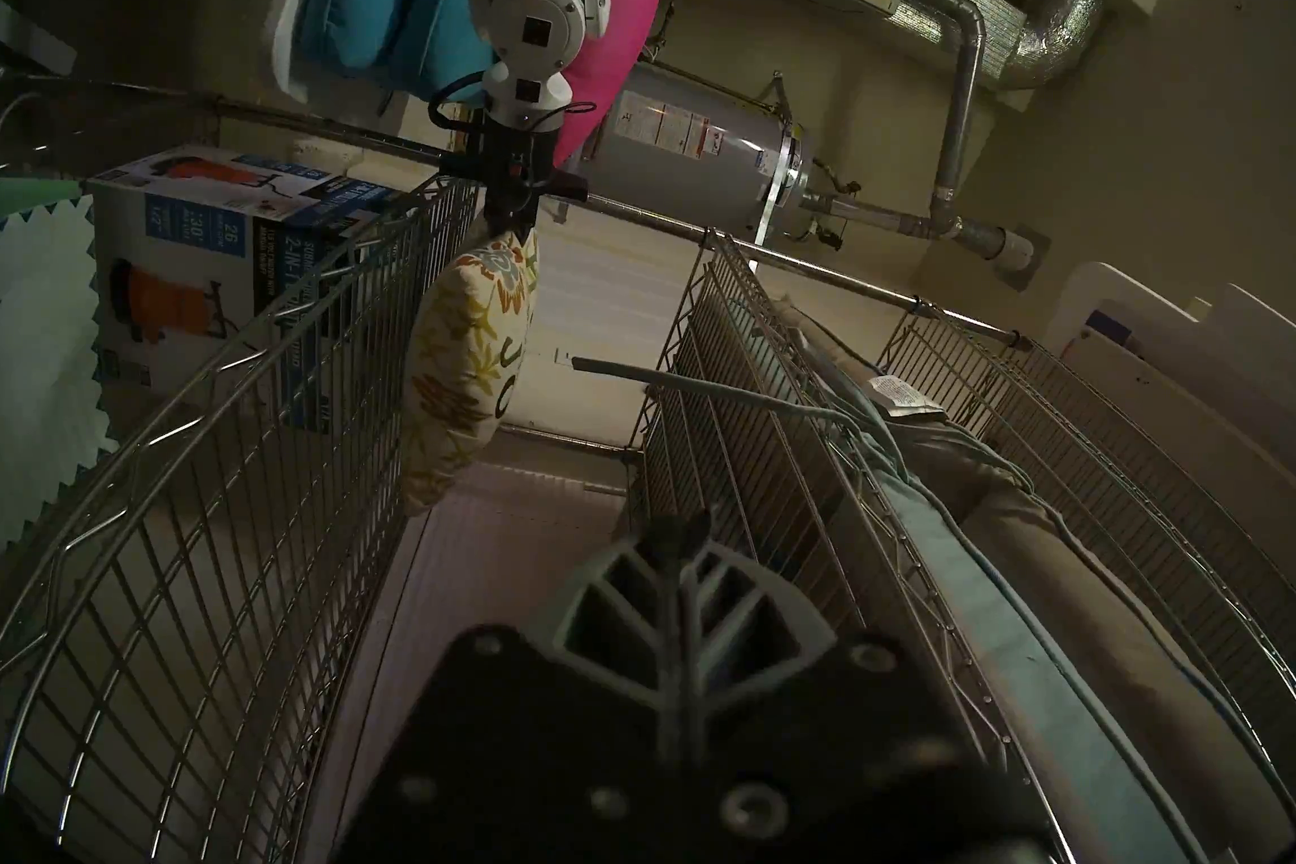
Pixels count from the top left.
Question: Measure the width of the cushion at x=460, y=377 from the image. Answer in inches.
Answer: 4.1 in.

